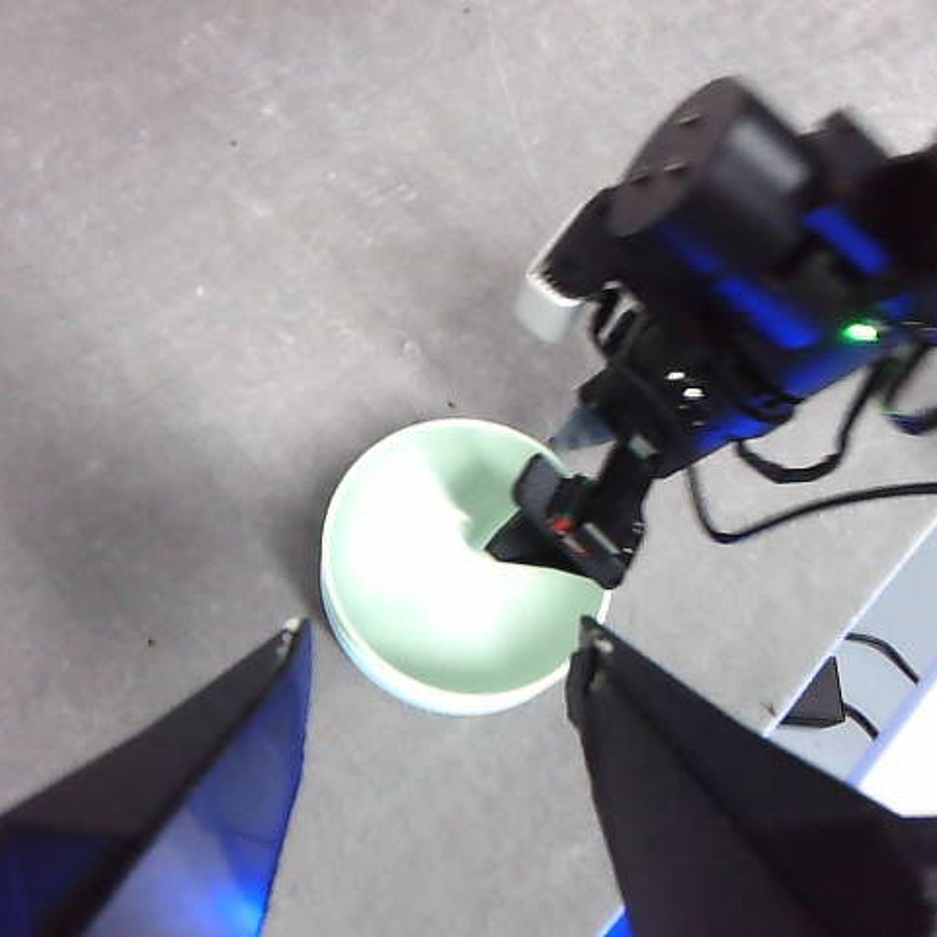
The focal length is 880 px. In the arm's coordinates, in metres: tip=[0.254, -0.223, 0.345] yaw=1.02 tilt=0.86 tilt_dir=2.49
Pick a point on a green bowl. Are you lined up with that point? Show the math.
Green bowl: pixel (461, 633)
Spot straight below the gripper: (365, 859)
Gap right in the image ≈ 0.044 m
Gap up in the image ≈ 0.104 m
Image right, in the arm's axes = (cos(yaw), sin(yaw)) = (cos(1.02), sin(1.02)) = (0.523, 0.852)
Image up, in the arm's axes = (-sin(yaw), cos(yaw)) = (-0.852, 0.523)
Move = gap right × image right + gap up × image up = 0.044 × (0.523, 0.852) + 0.104 × (-0.852, 0.523) = (-0.066, 0.092) m
New position = tip + move = (0.254, -0.223) + (-0.066, 0.092) = (0.188, -0.131) m
Distance to move = √((-0.066)² + 0.092²) = 0.113 m
Lined up (within 0.02 m)? 0.113 ≥ 0.02, so no
